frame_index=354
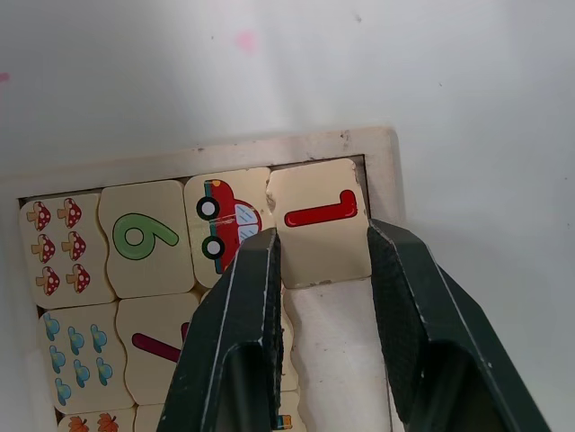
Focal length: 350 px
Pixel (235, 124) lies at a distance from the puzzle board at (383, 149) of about 2 inches.
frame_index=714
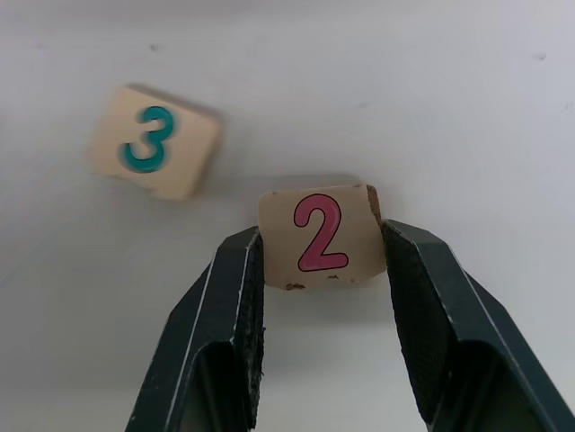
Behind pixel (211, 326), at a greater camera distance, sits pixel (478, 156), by 2 inches.
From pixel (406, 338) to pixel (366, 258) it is 1 inch.
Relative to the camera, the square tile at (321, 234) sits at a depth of 4 inches.
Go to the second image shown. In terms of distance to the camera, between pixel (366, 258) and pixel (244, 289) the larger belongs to pixel (366, 258).
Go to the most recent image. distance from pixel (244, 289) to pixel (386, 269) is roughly 2 inches
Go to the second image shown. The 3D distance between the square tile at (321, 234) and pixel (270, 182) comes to 1 inch.
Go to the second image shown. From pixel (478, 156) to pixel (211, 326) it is 4 inches.
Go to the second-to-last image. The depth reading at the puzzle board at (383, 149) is 4 inches.
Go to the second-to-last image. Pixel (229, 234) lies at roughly 4 inches from the camera.
